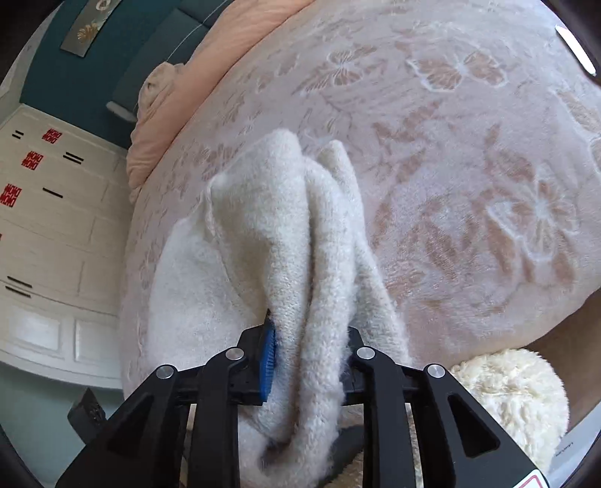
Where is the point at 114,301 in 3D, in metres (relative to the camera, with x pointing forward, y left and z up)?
(1.139, 1.218, -0.320)

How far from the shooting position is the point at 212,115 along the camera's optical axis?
1.787 ft

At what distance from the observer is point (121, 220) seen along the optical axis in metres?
1.41

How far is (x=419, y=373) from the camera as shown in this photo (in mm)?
70

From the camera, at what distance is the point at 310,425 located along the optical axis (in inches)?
3.02

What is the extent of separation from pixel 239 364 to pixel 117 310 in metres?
1.61

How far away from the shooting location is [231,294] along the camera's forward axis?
167mm

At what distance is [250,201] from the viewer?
0.514ft

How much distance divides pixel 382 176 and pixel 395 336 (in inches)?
4.65

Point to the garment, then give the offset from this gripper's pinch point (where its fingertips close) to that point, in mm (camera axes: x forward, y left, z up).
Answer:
(271, 233), offset (4, 18, 48)

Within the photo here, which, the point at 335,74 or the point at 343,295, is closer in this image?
the point at 343,295

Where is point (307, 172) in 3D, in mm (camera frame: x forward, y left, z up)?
(155, -5, 55)

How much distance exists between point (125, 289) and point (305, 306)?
2.716 ft

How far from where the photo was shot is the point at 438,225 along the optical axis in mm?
130

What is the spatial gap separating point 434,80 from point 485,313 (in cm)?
21.6

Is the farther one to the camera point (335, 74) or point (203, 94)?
point (203, 94)

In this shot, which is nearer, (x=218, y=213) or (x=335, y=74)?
(x=218, y=213)

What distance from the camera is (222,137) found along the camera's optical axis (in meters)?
0.41
